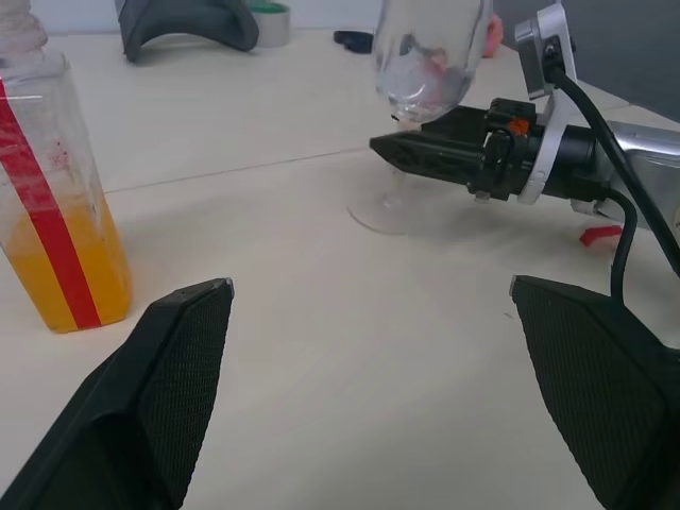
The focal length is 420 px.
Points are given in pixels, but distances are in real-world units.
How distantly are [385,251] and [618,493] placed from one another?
0.787ft

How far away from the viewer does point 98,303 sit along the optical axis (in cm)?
22.0

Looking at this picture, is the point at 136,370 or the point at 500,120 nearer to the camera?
the point at 136,370

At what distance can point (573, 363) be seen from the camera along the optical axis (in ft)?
0.26

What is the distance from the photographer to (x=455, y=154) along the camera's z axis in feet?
0.87

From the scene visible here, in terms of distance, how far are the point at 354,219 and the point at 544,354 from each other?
24.4 cm

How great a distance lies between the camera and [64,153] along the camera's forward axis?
0.17 meters

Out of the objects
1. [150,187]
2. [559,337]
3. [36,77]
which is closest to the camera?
[559,337]

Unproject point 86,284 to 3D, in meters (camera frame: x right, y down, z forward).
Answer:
(-0.127, 0.014, 0.210)

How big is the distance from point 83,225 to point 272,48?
19.61 inches

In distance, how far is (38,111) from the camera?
15.6 centimetres

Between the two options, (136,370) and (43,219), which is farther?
(43,219)

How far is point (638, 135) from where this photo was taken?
0.822 feet

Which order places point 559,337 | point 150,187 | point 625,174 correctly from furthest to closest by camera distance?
point 150,187, point 625,174, point 559,337

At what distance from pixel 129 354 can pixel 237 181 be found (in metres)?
0.30

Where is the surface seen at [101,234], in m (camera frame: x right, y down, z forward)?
(-0.115, -0.011, 0.201)

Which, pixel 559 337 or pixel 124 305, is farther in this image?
pixel 124 305

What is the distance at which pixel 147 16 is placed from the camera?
47.7 centimetres

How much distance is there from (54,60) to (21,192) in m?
0.06

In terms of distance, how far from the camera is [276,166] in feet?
1.22

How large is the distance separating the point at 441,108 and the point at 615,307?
0.704 feet

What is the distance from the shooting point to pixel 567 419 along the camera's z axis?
0.261 feet

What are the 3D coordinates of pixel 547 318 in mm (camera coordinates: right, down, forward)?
(44, 13, 88)
